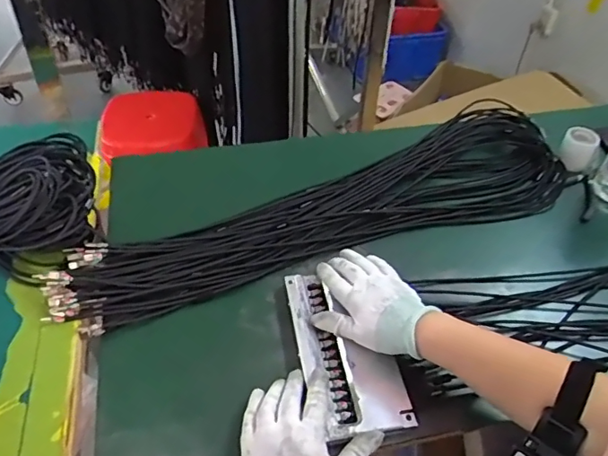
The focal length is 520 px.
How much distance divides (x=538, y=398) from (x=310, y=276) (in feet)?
0.91

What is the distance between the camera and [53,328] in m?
0.56

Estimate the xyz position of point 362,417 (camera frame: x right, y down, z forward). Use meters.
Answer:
(0.057, 0.186, 0.505)

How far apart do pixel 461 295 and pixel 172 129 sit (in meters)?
1.04

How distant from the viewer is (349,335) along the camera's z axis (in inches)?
21.74

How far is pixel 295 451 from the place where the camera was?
17.87 inches

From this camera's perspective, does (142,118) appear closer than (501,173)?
No

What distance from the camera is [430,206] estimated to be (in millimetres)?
733

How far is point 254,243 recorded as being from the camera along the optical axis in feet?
2.16

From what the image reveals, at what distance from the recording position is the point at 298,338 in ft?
1.87

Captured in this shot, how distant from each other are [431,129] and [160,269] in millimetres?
490

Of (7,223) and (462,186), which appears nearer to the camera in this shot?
(7,223)

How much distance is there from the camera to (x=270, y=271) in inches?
25.34

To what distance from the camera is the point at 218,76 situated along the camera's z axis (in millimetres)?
1334

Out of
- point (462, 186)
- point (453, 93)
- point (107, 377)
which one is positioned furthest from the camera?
point (453, 93)

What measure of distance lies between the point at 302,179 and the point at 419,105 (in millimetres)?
1098

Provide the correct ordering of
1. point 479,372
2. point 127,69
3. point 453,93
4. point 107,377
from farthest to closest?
point 453,93 > point 127,69 > point 107,377 > point 479,372

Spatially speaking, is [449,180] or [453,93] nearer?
[449,180]

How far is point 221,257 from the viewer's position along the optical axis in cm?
64.2

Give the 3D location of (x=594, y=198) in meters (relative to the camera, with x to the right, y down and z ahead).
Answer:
(0.435, -0.044, 0.775)

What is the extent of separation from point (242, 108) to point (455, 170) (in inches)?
23.87

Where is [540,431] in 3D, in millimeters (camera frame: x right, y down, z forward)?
(207, 178, 453)

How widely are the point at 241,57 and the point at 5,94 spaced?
4.464ft
